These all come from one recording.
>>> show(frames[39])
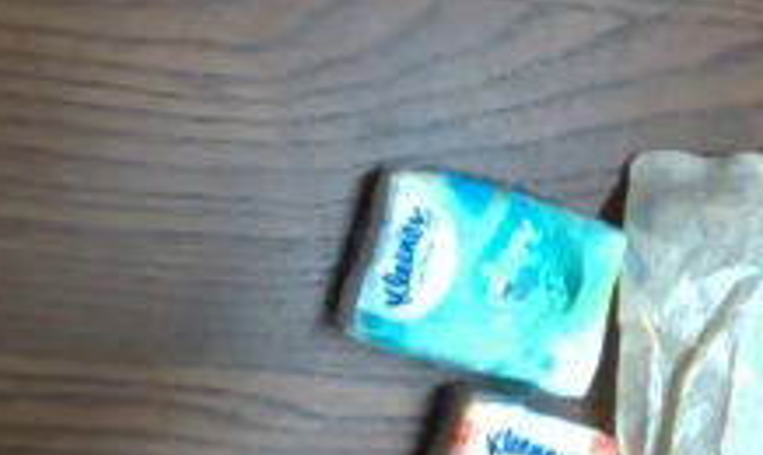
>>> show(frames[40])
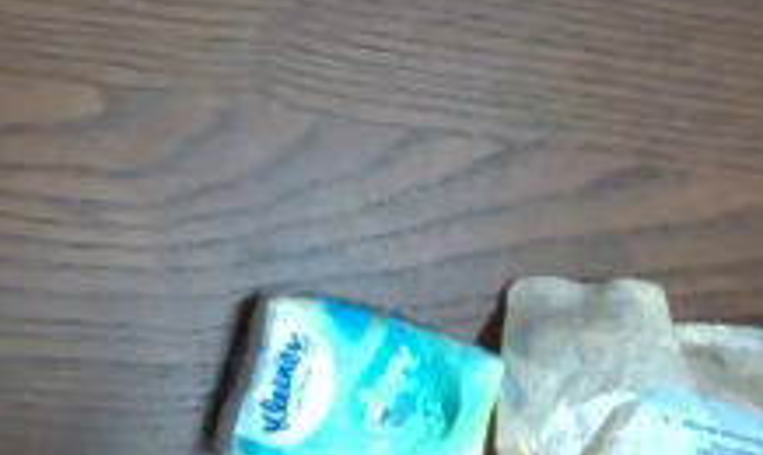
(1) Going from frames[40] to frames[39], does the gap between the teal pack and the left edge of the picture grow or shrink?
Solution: Grow
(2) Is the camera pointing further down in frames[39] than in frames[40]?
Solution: Yes
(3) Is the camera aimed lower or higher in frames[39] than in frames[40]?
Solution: Lower
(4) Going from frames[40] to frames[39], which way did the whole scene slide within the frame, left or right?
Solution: Right
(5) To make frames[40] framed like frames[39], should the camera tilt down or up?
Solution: Down
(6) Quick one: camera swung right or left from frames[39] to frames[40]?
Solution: Right
